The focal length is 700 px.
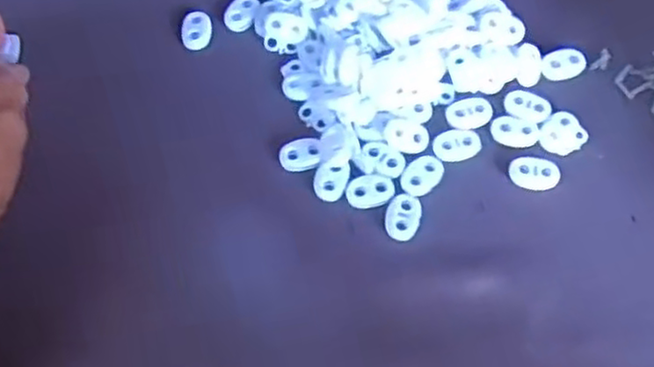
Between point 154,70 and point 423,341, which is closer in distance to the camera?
point 423,341

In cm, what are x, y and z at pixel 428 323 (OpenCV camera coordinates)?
(4.4, 6.1, 31.0)

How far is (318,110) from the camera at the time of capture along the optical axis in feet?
1.143

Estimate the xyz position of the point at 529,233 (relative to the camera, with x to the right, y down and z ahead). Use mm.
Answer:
(93, 23, 326)

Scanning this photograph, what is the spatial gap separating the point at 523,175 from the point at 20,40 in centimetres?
26.7

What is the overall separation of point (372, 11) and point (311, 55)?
0.038m

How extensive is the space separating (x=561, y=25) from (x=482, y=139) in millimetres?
84

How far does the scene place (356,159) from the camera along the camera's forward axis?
0.334m

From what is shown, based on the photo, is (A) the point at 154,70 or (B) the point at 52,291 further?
(A) the point at 154,70

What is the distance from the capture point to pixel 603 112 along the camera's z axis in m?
0.352

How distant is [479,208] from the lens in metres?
0.330

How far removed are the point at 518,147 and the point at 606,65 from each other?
70 mm

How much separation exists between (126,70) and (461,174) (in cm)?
18.0

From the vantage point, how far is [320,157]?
13.24 inches

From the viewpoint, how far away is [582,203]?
33.2 centimetres

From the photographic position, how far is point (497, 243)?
1.062 feet

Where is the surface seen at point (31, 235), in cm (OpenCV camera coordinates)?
(-13.4, 2.4, 31.3)

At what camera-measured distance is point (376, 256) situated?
0.322m

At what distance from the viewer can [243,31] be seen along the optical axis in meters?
0.370

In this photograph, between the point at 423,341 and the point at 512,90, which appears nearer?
the point at 423,341

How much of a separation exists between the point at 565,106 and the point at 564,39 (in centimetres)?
4.0
